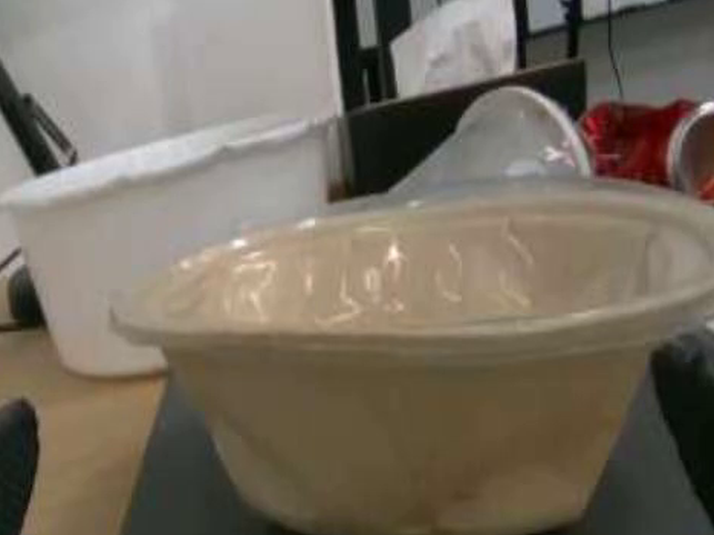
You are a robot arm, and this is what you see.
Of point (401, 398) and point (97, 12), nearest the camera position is point (401, 398).
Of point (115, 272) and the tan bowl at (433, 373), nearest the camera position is the tan bowl at (433, 373).
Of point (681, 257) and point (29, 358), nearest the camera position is point (681, 257).
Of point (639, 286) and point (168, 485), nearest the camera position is point (639, 286).
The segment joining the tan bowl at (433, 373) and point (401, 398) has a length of 0.011 metres.
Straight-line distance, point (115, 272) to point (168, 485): 0.135 metres.
